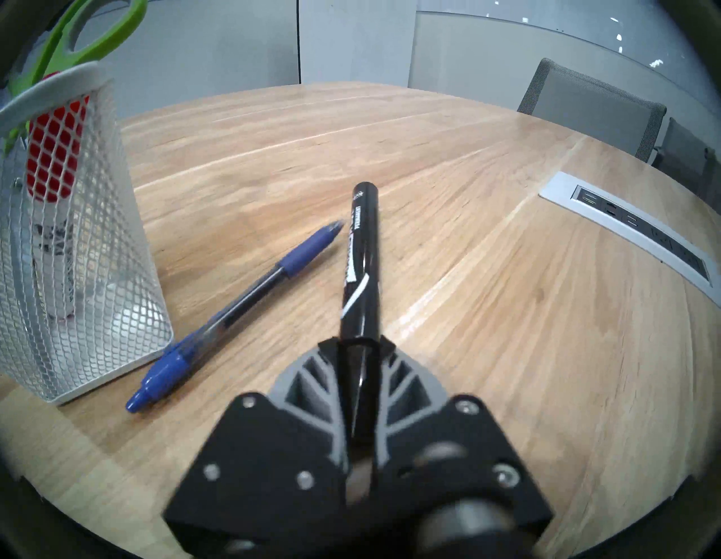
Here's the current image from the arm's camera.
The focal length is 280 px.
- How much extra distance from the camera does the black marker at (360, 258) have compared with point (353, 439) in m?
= 0.057
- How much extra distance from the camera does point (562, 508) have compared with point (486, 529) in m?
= 0.034
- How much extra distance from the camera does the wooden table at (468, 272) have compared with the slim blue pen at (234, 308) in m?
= 0.040
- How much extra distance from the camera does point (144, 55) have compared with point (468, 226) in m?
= 0.982
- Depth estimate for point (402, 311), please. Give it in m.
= 0.140
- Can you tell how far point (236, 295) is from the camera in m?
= 0.142
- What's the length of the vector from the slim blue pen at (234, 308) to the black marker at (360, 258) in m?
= 0.068
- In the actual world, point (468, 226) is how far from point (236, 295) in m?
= 0.167
